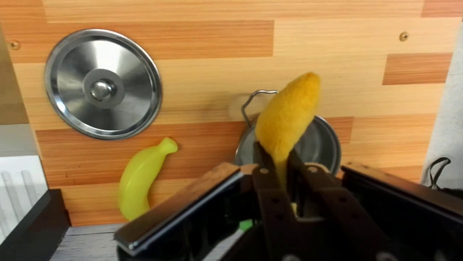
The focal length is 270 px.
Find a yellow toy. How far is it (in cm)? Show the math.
Position in the image: (142, 169)
Endpoints: (124, 216), (158, 145)
Size in pixels = √((158 - 124)² + (216 - 145)²) = 79 px
Real size ≈ 7.6 cm
Depth = focal length · real size / size in pixels = 270 · 7.6 / 79 = 26.0 cm
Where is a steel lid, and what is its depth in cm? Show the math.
Position in the image: (103, 79)
Endpoints: (45, 84), (161, 84)
Size in pixels = 161 - 45 = 116 px
Real size ≈ 9.9 cm
Depth = focal length · real size / size in pixels = 270 · 9.9 / 116 = 23.0 cm
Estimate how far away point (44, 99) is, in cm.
24.3
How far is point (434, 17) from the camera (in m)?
0.248
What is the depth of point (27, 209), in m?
0.280
